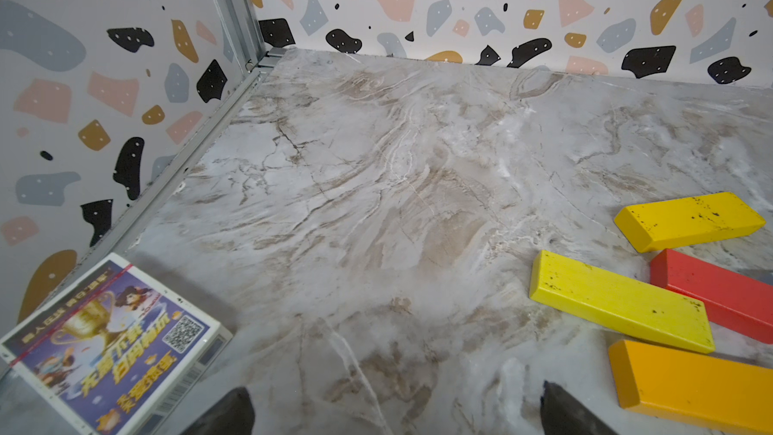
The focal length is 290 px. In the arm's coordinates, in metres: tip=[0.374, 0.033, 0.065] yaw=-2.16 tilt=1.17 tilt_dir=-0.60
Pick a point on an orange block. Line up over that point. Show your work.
Orange block: pixel (713, 389)
Where the gripper would land: (393, 432)
Offset right in the picture ≈ 0.156 m
Offset up in the picture ≈ 0.015 m
Picture right, in the arm's axes = (cos(yaw), sin(yaw)) = (cos(-2.16), sin(-2.16)) = (-0.556, -0.831)
Picture up, in the arm's axes = (-sin(yaw), cos(yaw)) = (0.831, -0.556)
Move = offset right × picture right + offset up × picture up = 0.156 × (-0.556, -0.831) + 0.015 × (0.831, -0.556) = (-0.074, -0.138) m
Target = tip + move = (0.374, 0.033) + (-0.074, -0.138) = (0.300, -0.105) m
Length of the move = √((-0.074)² + (-0.138)²) = 0.157 m
Lined up to begin with (within 0.02 m)? 0.157 ≥ 0.02, so no
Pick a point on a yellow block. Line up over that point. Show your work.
Yellow block: pixel (618, 299)
Where the gripper would land: (393, 432)
Offset right in the picture ≈ 0.130 m
Offset up in the picture ≈ 0.059 m
Picture right, in the arm's axes = (cos(yaw), sin(yaw)) = (cos(-2.16), sin(-2.16)) = (-0.556, -0.831)
Picture up, in the arm's axes = (-sin(yaw), cos(yaw)) = (0.831, -0.556)
Move = offset right × picture right + offset up × picture up = 0.130 × (-0.556, -0.831) + 0.059 × (0.831, -0.556) = (-0.023, -0.141) m
Target = tip + move = (0.374, 0.033) + (-0.023, -0.141) = (0.351, -0.108) m
Length of the move = √((-0.023)² + (-0.141)²) = 0.143 m
Lined up to begin with (within 0.02 m)? 0.143 ≥ 0.02, so no
